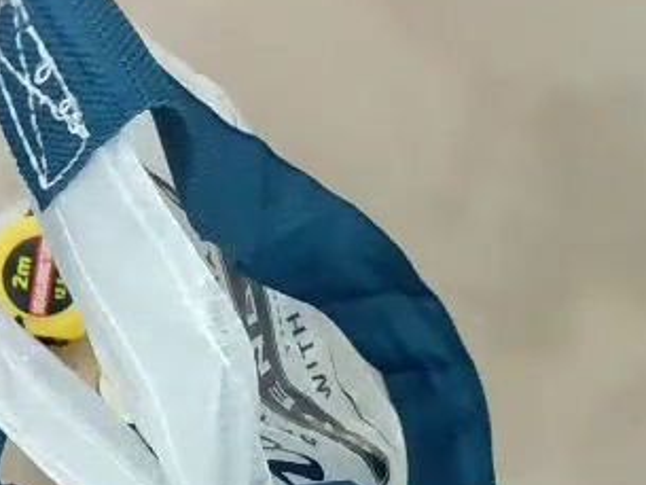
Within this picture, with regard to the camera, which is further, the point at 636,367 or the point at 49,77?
the point at 636,367

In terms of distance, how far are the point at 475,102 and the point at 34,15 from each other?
379 mm

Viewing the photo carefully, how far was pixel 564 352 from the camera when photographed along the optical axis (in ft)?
1.536

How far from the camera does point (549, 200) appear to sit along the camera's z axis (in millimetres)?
466

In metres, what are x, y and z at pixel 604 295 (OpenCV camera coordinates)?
(0.182, 0.030, 0.473)

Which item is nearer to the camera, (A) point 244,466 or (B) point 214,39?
(A) point 244,466

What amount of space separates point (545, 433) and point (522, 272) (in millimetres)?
104

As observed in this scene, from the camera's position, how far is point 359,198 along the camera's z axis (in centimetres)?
44.6

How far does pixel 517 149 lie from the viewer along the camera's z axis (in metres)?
0.462

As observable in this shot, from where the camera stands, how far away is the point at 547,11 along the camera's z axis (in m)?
0.466

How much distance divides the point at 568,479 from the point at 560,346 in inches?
3.51

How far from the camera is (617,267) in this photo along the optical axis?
0.474 meters

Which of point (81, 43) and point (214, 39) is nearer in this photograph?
point (81, 43)

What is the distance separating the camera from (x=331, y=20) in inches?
17.42

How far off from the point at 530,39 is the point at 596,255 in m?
0.141

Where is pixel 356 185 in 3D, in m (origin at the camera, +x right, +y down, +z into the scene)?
(0.020, -0.033, 0.445)

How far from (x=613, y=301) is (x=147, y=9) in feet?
1.107

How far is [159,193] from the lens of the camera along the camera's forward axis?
116 mm

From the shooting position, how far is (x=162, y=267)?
0.114 metres

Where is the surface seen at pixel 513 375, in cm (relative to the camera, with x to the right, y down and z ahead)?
(11.9, 8.0, 46.2)
